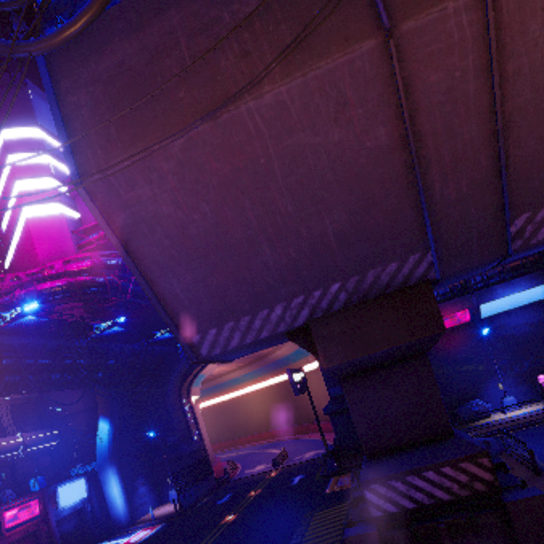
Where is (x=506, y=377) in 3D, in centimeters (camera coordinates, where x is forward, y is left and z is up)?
(3816, -1684, -797)

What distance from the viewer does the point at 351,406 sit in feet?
38.3

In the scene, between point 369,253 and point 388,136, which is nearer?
point 388,136

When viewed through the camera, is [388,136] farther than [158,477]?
No

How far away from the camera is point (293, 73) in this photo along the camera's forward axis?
30.2 feet

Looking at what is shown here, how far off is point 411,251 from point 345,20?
4374 millimetres

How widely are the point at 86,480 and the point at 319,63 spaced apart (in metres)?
33.7

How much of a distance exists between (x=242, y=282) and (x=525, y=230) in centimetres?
574

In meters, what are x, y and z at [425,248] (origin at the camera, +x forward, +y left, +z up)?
(11.08, -3.08, 0.35)

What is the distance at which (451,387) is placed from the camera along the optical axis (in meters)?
38.8

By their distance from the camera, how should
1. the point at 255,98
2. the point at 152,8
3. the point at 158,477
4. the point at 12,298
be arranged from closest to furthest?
1. the point at 255,98
2. the point at 152,8
3. the point at 12,298
4. the point at 158,477

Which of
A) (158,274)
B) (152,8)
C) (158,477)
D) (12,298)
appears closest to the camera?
(152,8)

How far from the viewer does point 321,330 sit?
11.7m

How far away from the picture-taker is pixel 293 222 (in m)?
10.5

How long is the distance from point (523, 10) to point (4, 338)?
22.2 metres

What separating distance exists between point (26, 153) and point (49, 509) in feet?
108

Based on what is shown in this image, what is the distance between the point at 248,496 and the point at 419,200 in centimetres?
2897

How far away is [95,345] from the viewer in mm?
30290

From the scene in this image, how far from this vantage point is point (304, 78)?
9.18m

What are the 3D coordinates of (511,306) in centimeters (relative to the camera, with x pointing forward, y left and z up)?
(3881, -1699, -290)

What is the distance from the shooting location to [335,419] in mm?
38518

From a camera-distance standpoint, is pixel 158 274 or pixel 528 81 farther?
pixel 158 274

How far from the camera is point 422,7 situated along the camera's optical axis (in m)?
8.93
